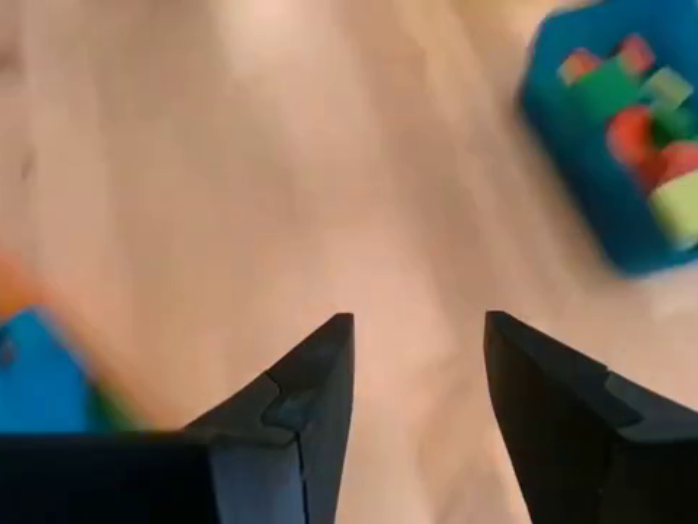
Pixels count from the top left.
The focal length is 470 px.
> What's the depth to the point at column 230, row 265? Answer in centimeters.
Around 30.8 centimeters.
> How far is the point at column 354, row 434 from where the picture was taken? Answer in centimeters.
Depth: 27.6 centimeters.
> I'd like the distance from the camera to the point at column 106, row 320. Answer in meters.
0.293 meters from the camera.
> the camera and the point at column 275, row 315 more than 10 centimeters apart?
yes
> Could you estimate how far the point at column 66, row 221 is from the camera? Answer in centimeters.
I'd say 31.4 centimeters.
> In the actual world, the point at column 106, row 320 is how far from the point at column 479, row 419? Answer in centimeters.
It's about 23.4 centimeters.
